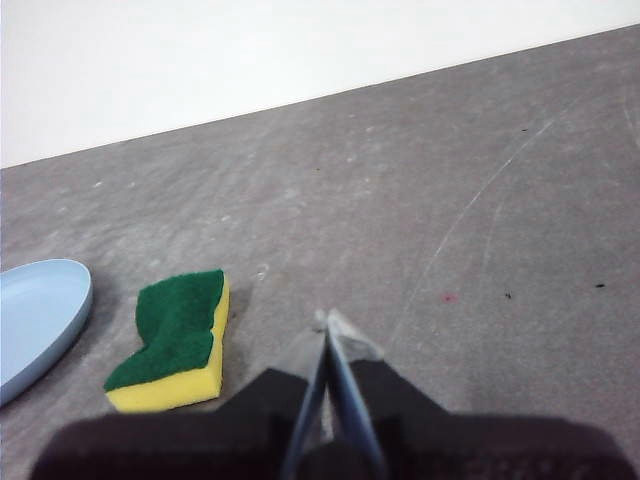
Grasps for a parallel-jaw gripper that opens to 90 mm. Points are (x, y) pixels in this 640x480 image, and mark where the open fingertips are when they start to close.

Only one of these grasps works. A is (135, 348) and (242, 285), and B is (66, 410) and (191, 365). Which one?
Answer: A

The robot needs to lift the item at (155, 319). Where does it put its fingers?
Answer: [[134, 342], [240, 316]]

